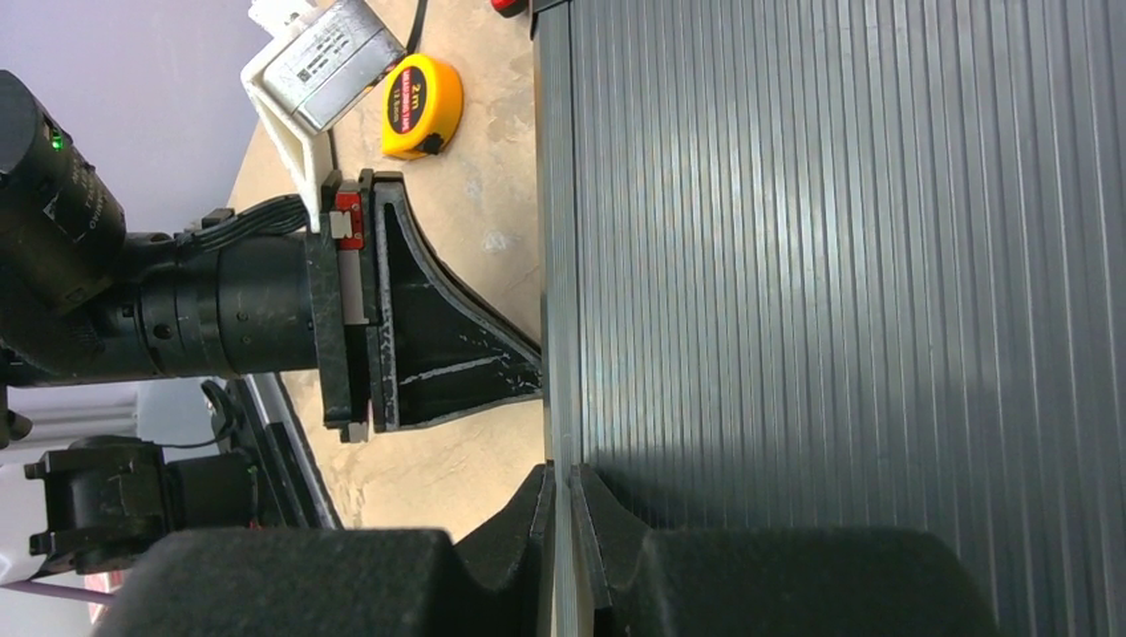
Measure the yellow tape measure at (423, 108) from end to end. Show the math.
True span ≈ 5.6 cm
Edges: (420, 157), (427, 58)
Span in pixels = √((427 − 420)² + (157 − 58)²) = 99 px
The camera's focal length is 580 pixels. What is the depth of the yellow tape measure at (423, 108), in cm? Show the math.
Depth = focal length × true span ÷ span in pixels = 580 × 5.6 ÷ 99 = 32.8 cm
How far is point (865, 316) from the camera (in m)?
0.11
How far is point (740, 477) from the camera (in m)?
0.13
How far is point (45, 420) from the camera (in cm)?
63.4
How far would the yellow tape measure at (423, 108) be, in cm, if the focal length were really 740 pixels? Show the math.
Depth = focal length × true span ÷ span in pixels = 740 × 5.6 ÷ 99 = 41.9 cm
